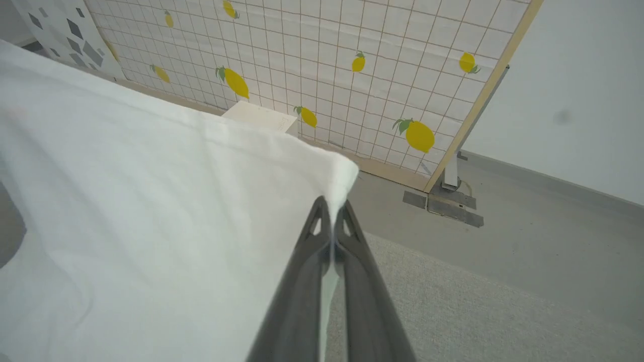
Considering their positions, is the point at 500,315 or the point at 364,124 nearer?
the point at 500,315

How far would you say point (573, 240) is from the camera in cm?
69.0

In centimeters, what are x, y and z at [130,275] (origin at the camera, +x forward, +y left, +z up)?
(22.0, 17.5, -8.7)

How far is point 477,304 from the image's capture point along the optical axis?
0.257 metres

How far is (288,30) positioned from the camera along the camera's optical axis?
604mm

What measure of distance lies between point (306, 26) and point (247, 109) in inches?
13.00

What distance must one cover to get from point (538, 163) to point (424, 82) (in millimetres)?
520

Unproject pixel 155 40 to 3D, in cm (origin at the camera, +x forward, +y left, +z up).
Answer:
(78.8, 54.4, 45.6)

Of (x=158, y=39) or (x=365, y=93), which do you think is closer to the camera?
(x=365, y=93)

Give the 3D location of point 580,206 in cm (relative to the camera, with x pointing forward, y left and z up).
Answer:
(76.1, -82.4, -8.5)

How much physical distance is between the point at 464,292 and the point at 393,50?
494 mm

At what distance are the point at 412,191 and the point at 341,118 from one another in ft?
1.045

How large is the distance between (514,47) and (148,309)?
0.678 m

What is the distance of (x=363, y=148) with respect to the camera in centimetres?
76.9

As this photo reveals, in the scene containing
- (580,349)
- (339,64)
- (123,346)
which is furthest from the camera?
(339,64)

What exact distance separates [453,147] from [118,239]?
2.281 feet

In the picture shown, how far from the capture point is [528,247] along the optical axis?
67.5cm

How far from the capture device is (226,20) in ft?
2.113

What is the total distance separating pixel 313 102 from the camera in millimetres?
726

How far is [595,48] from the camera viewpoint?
1.732 ft

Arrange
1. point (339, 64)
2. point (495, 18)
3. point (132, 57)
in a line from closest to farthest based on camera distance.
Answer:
point (495, 18) < point (339, 64) < point (132, 57)

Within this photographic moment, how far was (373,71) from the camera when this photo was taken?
23.38 inches

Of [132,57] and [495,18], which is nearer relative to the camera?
[495,18]
